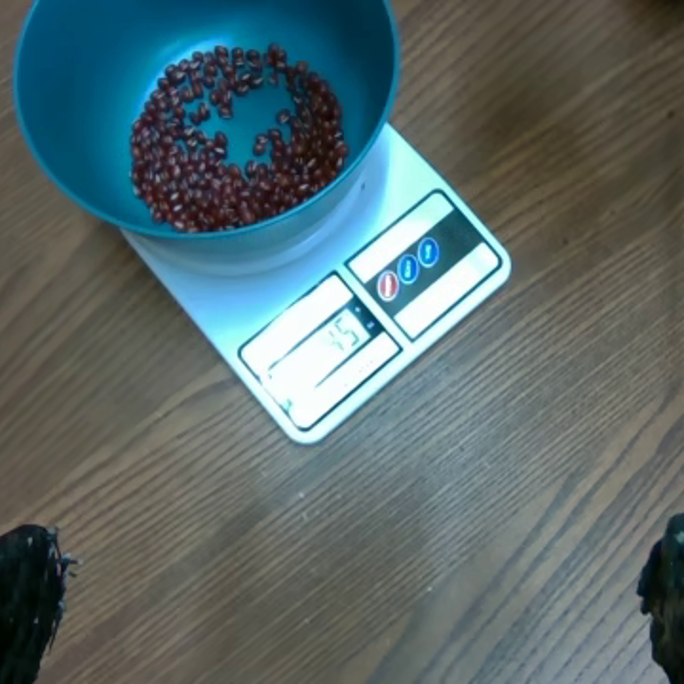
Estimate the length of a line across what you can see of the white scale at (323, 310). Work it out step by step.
True size ≈ 15.2 cm
Edge pixels: (213, 343), (428, 165)
Size in pixels = √((428 − 213)² + (343 − 165)²) = 279 px
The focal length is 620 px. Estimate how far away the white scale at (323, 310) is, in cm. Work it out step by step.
Distance = focal length × true size / size in pixels = 620 × 15.2 / 279 = 33.8 cm
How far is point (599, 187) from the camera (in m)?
0.361
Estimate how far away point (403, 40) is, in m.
0.387
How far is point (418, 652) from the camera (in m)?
0.307
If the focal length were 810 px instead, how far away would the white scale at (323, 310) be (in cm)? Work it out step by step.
Distance = focal length × true size / size in pixels = 810 × 15.2 / 279 = 44.1 cm
